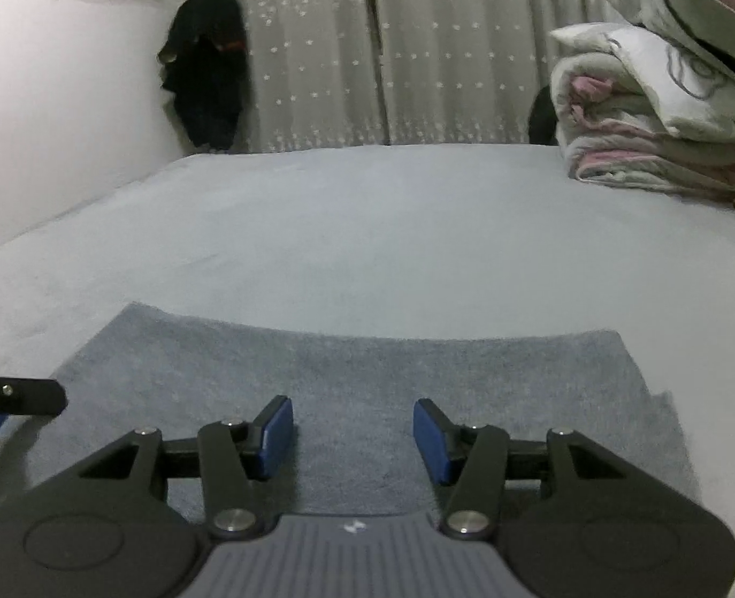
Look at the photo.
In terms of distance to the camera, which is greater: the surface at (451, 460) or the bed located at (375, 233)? bed located at (375, 233)
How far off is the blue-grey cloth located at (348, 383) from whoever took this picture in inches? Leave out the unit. 6.8
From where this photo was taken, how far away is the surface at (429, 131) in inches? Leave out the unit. 84.4
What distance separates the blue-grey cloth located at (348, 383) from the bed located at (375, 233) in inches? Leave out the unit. 10.9
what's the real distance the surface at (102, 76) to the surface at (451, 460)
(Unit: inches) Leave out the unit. 86.5
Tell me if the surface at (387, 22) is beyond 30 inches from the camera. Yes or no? Yes
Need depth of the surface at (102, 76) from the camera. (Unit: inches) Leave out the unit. 55.7
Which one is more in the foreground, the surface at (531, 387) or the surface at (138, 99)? surface at (531, 387)
